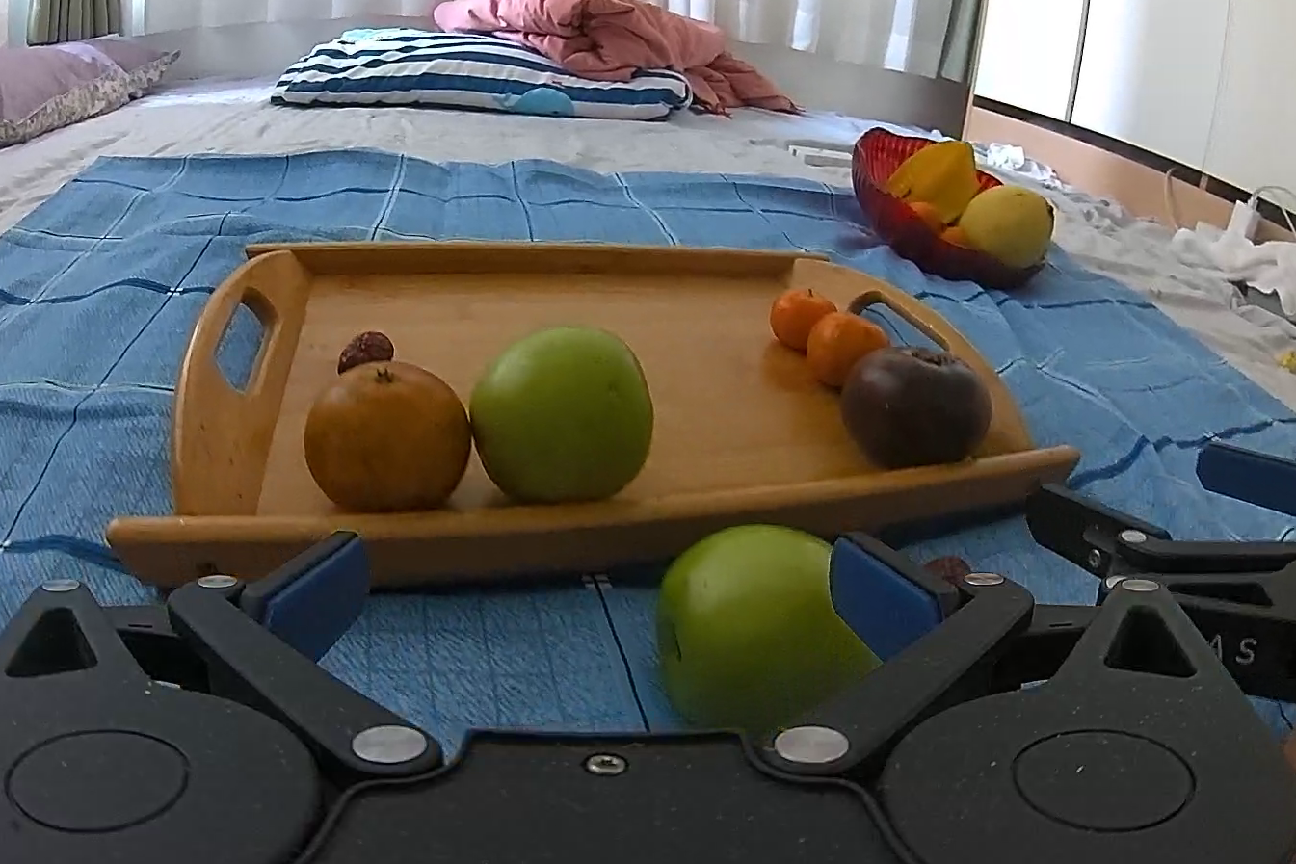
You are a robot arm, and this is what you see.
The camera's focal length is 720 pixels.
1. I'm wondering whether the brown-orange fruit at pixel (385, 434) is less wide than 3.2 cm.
no
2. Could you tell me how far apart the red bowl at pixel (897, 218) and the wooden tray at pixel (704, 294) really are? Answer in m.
0.259 m
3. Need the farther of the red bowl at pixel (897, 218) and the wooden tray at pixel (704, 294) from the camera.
the red bowl
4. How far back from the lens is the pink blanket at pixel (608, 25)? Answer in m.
1.112 m
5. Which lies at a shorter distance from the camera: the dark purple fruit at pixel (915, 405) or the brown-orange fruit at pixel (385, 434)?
the brown-orange fruit
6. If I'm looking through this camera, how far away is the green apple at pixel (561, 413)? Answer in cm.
21.3 cm
